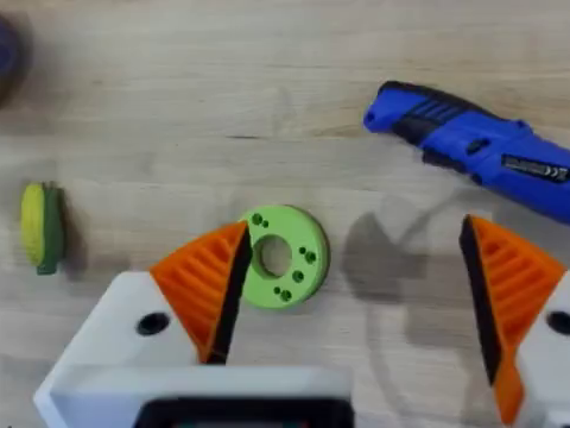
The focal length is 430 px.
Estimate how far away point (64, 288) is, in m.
0.439
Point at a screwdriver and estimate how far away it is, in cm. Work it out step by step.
Position in the image: (500, 156)
Edges: (499, 192), (529, 126)
Apparent size = sqrt((529 - 499)^2 + (192 - 126)^2) = 72 px
Actual size ≈ 5.1 cm
Distance = focal length * actual size / apparent size = 430 * 5.1 / 72 = 30.5 cm
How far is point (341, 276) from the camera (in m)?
0.371
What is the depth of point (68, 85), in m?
0.455
